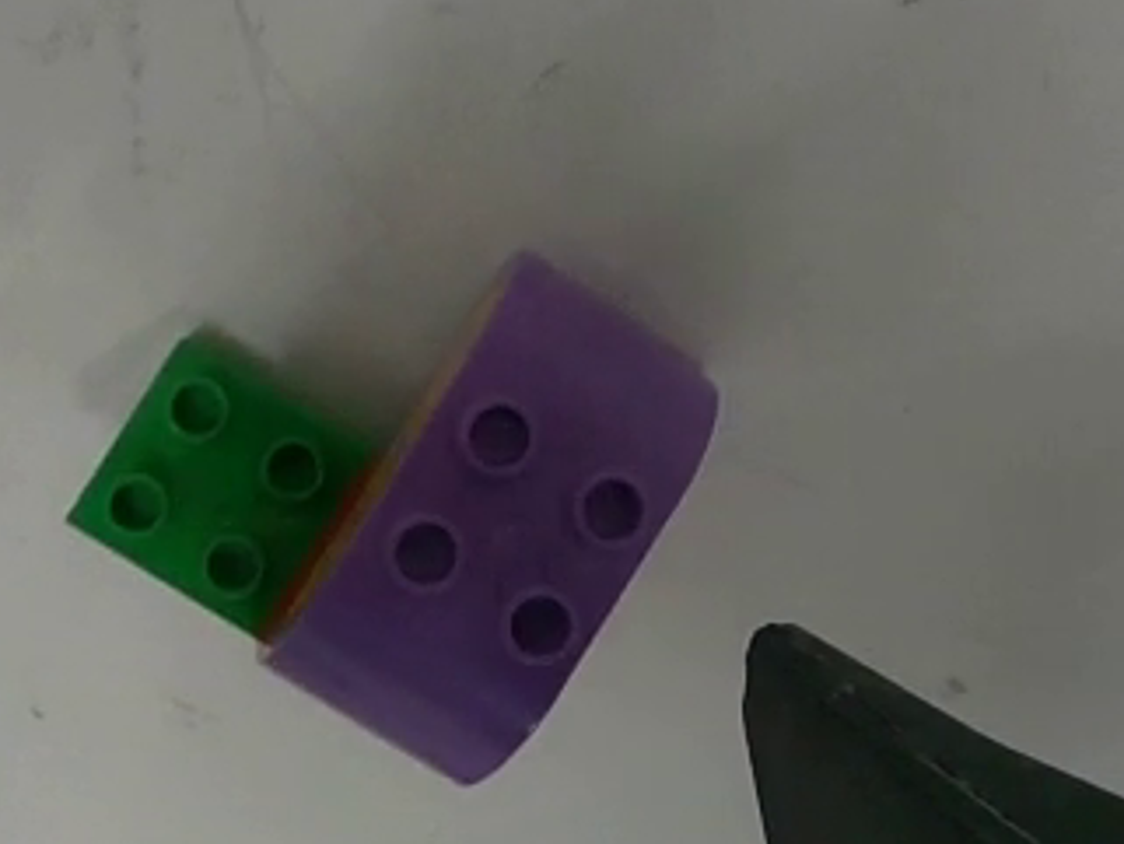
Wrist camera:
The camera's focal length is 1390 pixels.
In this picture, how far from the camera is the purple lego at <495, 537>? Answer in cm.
approx. 16.5cm

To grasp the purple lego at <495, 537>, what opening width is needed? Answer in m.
approx. 0.032m

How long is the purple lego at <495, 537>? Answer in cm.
approx. 6.1cm

